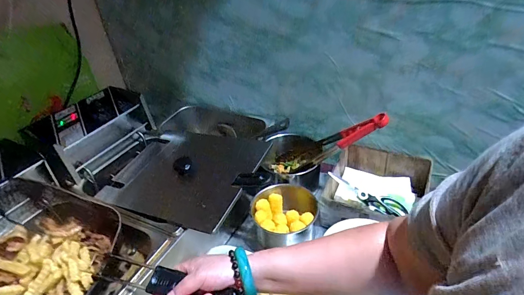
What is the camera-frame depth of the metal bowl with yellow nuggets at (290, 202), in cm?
72.5
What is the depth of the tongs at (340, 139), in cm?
76.4
